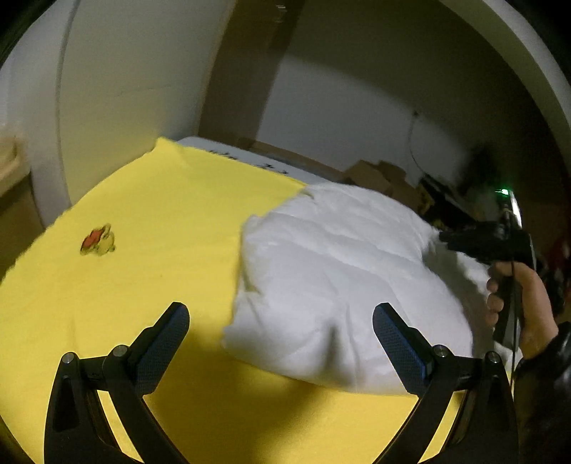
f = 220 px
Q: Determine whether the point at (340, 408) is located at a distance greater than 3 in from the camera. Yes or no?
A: yes
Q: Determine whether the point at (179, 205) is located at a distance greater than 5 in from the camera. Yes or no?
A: yes
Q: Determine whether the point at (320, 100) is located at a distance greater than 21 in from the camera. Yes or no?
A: yes
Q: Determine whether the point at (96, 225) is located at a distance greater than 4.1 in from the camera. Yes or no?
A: yes
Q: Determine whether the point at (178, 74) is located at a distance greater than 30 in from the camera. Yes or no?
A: no
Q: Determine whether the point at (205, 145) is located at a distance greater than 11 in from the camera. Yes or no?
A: yes
